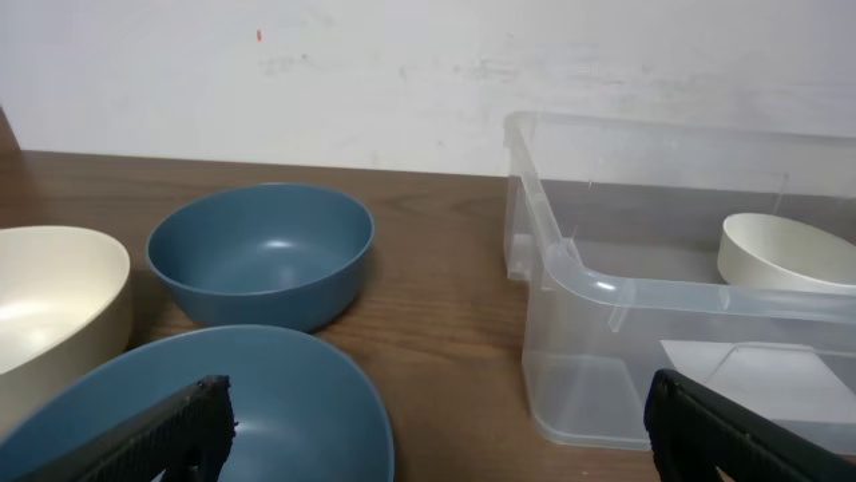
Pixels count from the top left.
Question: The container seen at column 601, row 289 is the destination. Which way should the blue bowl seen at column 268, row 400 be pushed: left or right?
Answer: right

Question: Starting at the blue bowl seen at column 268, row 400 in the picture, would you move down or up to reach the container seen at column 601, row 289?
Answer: up

